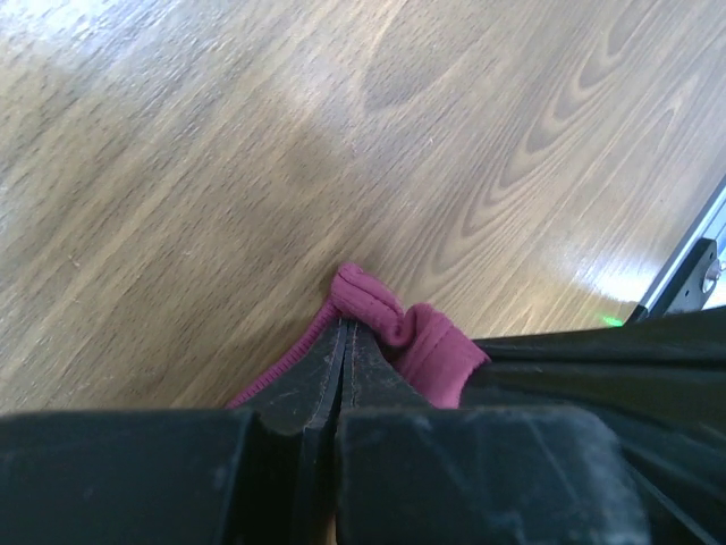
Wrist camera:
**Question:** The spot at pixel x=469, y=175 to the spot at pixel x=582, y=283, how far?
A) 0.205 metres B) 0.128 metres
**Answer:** B

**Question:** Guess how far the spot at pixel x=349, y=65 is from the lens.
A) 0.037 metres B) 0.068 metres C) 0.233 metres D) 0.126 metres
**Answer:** D

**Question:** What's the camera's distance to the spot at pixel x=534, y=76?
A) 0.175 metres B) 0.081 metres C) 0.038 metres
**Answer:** A

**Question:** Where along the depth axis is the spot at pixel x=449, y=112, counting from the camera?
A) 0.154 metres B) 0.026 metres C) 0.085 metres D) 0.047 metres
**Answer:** A

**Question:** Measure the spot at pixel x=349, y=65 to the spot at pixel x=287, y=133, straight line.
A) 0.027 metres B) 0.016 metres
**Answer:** A

